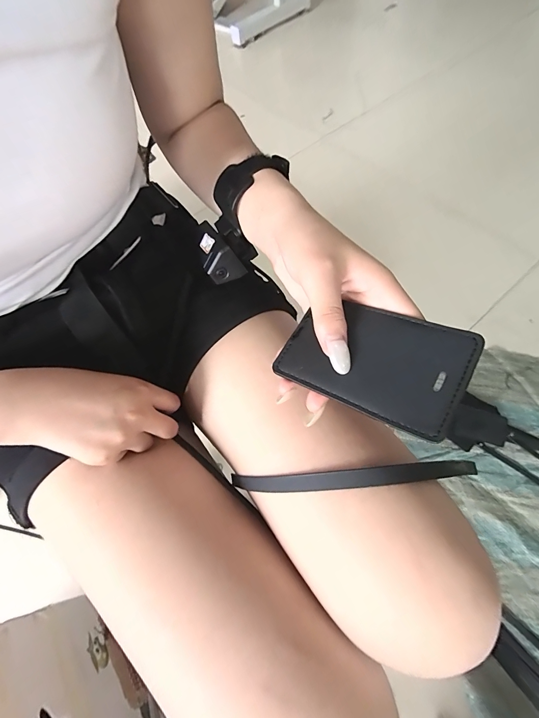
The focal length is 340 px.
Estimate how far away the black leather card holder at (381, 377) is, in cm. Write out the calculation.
Opposite edges: (300, 322), (465, 393)
True size ≈ 9.9 cm
Size in pixels = √((465 − 300)² + (393 − 322)²) = 180 px
Distance = focal length × true size / size in pixels = 340 × 9.9 / 180 = 18.7 cm
